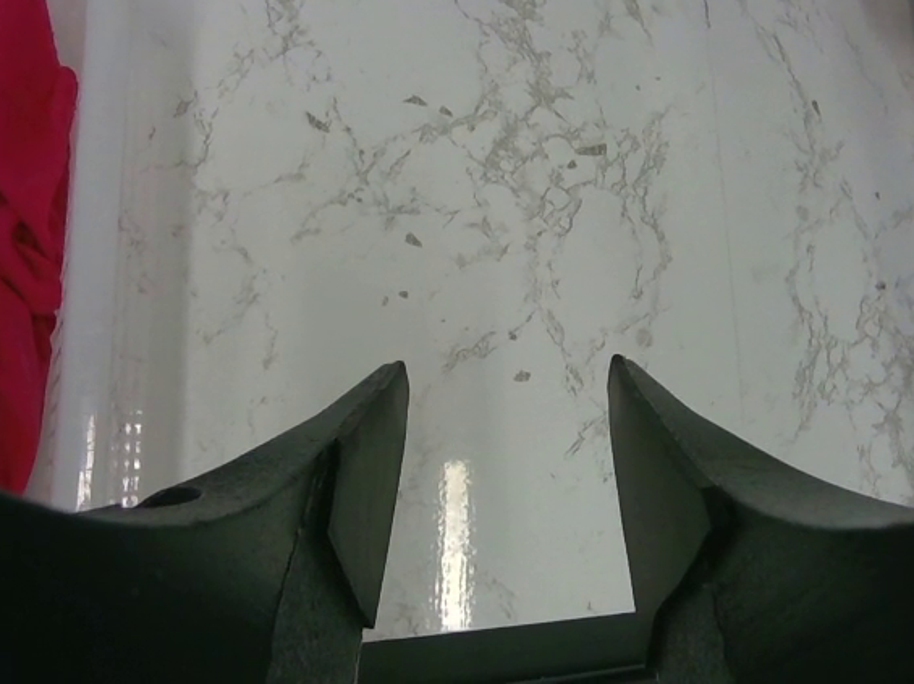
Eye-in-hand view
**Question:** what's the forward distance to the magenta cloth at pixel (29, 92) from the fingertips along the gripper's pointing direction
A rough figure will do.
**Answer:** 16 cm.

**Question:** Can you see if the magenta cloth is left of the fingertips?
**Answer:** Yes.

